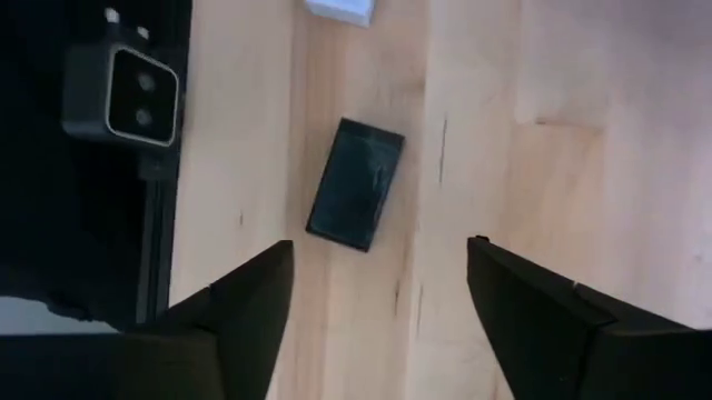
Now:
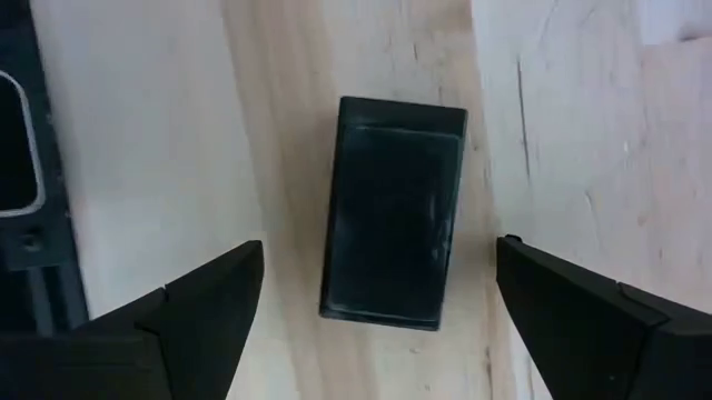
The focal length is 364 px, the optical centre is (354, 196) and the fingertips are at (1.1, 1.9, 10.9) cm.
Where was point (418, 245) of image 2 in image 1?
[364, 200]
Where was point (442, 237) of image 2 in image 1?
[378, 199]
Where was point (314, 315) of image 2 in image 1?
[302, 229]
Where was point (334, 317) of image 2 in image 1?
[312, 233]
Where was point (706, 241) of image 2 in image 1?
[533, 237]
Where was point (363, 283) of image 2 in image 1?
[331, 215]
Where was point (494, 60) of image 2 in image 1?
[433, 114]
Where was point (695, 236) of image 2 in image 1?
[528, 233]
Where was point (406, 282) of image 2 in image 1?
[354, 219]
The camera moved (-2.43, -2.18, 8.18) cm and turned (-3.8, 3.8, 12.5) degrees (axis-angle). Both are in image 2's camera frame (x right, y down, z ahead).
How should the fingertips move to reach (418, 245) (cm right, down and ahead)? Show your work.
Same point in image 1: (364, 200)
Lens distortion: small
Corrected for the turn = (364, 200) rotated by (3.8, -3.8, -12.5) degrees = (338, 176)
Shift in x = 338 - 418 = -80 px
Pixels from centre = 338 - 354 = -16 px
Depth = (focal length * move right - pixels from centre * move ahead) / shift = (364 * (-2.43) - (-16) * 8.18) / (-80) = (-884.52 - (-130.88)) / (-80) = -753.64 / (-80) = 9.4 cm
Right of the camera = (x - centre x) * depth / focal length = (418 - 354) * 9.4 / 364 = 1.7 cm
Down from the camera = (y - centre y) * depth / focal length = (245 - 196) * 9.4 / 364 = 1.3 cm
From the fingertips = (right, down, depth) - fingertips = (1.7, 1.3, 9.4) - (1.1, 1.9, 10.9) = (0.6, -0.6, -1.5) cm
Between the fingers? maybe
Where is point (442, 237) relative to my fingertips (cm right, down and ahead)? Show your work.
Same point in image 1: (378, 199)
Lens distortion: small
Corrected for the turn = (378, 199) rotated by (3.8, -3.8, -12.5) degrees = (351, 172)
Shift in x = 351 - 442 = -91 px
Pixels from centre = 351 - 354 = -3 px
Depth = (focal length * move right - pixels from centre * move ahead) / shift = (364 * (-2.43) - (-3) * 8.18) / (-91) = (-884.52 - (-24.54)) / (-91) = -859.98 / (-91) = 9.5 cm
Right of the camera = (x - centre x) * depth / focal length = (442 - 354) * 9.5 / 364 = 2.3 cm
Down from the camera = (y - centre y) * depth / focal length = (237 - 196) * 9.5 / 364 = 1.1 cm
From the fingertips = (right, down, depth) - fingertips = (2.3, 1.1, 9.5) - (1.1, 1.9, 10.9) = (1.2, -0.8, -1.4) cm
Between the fingers? maybe
